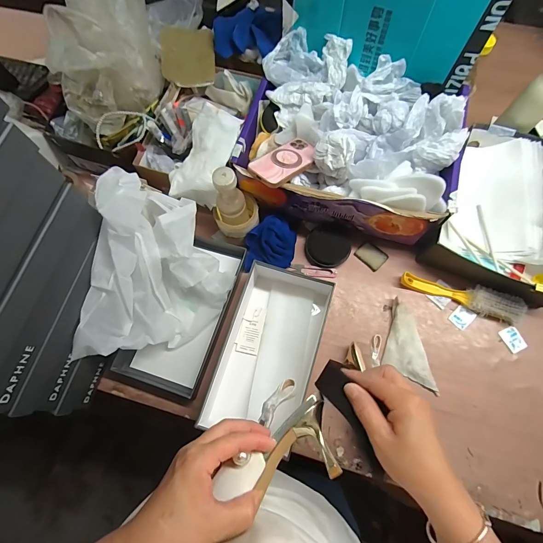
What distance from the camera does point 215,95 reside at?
2.436 ft

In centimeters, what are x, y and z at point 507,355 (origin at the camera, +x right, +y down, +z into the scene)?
(44.8, 16.0, 59.6)

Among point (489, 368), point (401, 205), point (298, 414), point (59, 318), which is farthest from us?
point (489, 368)

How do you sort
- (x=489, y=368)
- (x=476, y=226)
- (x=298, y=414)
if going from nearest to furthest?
(x=298, y=414)
(x=489, y=368)
(x=476, y=226)

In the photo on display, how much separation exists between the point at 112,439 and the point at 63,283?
3.683 ft

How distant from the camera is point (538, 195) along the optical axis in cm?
61.3

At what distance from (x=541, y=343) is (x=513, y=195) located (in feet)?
0.958

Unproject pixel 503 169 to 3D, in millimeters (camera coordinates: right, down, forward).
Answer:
(477, -211, 647)

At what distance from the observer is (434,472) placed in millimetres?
272

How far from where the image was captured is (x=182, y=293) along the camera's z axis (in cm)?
64.4

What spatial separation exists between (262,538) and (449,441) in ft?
1.372

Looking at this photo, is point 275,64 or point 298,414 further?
point 275,64

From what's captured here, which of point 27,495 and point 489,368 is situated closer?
point 489,368

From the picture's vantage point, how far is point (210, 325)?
2.051ft

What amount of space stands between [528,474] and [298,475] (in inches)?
15.39

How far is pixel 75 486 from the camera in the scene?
4.009 feet

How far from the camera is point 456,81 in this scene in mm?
607

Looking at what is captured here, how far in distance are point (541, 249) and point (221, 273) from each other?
2.039 ft

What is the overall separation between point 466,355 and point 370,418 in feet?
1.331

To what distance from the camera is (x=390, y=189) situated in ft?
1.747

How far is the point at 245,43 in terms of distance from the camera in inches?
27.17

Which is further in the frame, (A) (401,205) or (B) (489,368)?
(B) (489,368)

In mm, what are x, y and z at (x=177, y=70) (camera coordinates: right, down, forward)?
(-222, -475, 742)
